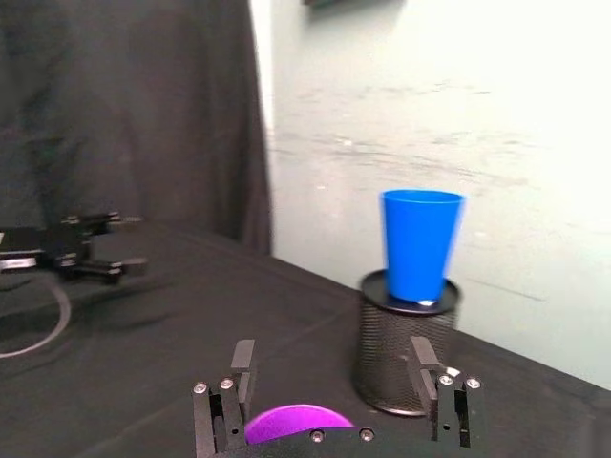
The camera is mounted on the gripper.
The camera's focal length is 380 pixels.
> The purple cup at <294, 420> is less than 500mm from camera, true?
Yes.
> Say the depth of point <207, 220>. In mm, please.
It's about 1004mm away.
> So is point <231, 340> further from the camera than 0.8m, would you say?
No.
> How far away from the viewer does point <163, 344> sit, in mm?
Around 405mm.
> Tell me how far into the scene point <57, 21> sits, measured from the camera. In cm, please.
Roughly 72.4cm from the viewpoint.
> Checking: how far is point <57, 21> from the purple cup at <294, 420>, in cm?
It's about 87.1cm.
